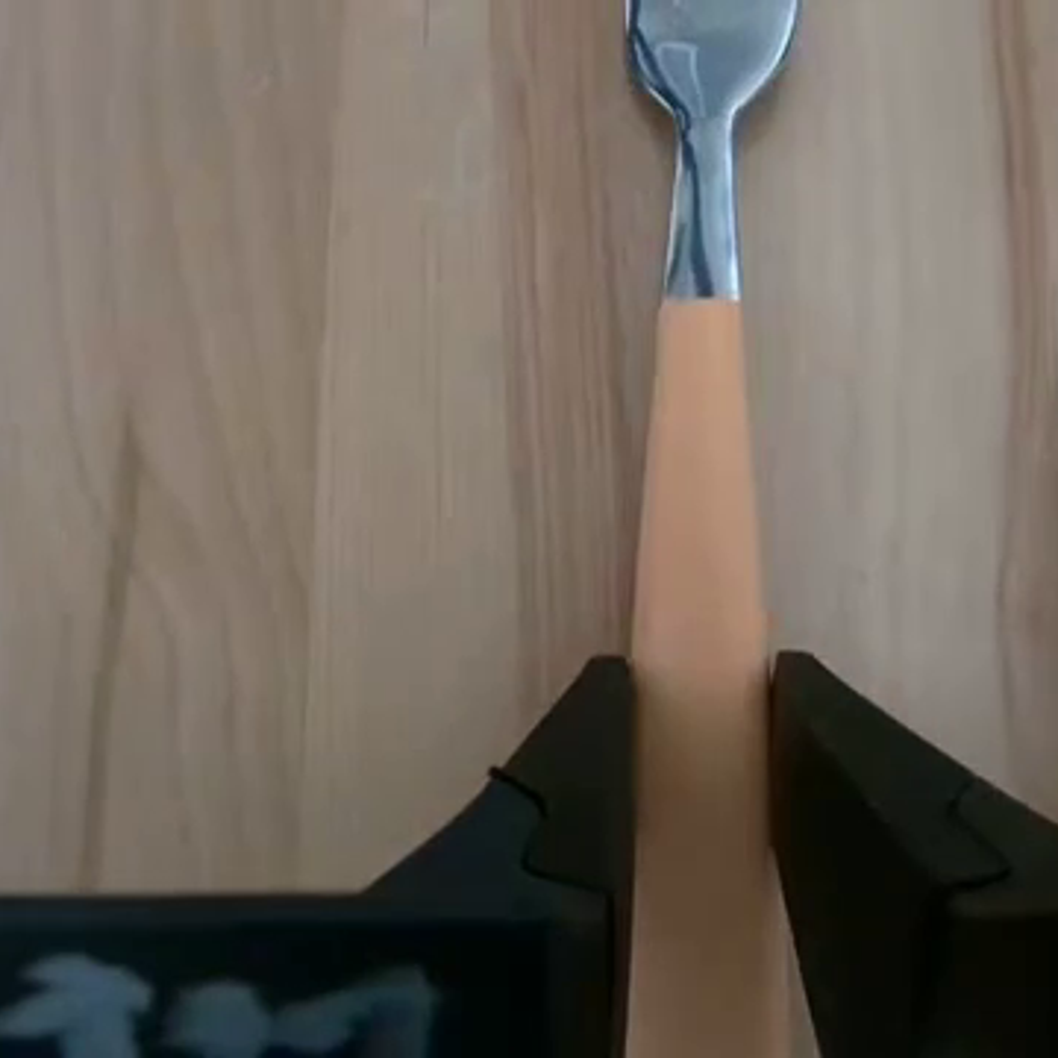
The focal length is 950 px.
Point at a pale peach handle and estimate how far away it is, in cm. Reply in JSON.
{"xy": [709, 930], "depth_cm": 9.4}
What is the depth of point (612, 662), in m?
0.10
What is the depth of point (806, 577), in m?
0.11
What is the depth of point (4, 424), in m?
0.12
